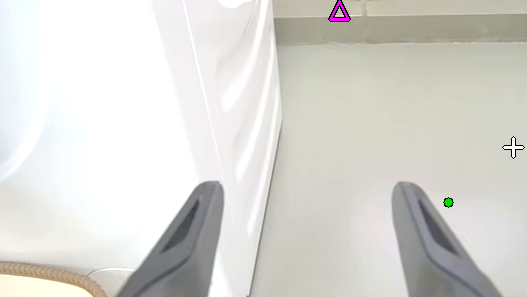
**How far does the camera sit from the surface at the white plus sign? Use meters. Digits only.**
0.730

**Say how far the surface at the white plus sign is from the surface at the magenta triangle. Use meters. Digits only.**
0.557

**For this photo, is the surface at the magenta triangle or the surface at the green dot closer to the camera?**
surface at the green dot

